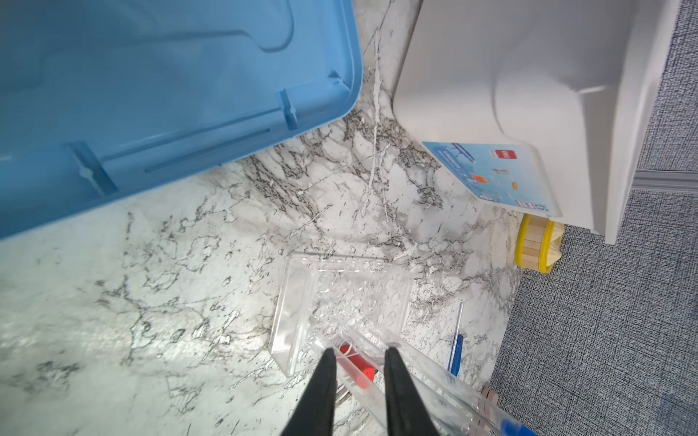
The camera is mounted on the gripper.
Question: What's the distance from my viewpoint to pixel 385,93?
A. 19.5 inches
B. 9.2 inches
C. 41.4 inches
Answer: B

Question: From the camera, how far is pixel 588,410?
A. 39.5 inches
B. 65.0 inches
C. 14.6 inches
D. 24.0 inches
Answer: D

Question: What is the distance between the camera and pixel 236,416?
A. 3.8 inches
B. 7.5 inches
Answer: B

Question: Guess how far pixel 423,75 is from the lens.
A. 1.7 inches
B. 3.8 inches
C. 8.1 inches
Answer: C

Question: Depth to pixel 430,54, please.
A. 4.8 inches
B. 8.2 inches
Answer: B

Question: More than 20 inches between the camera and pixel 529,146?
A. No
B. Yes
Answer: A

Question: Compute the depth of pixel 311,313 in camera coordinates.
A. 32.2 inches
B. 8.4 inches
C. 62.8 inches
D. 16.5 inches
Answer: B

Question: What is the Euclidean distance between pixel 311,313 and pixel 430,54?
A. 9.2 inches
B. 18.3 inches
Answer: A

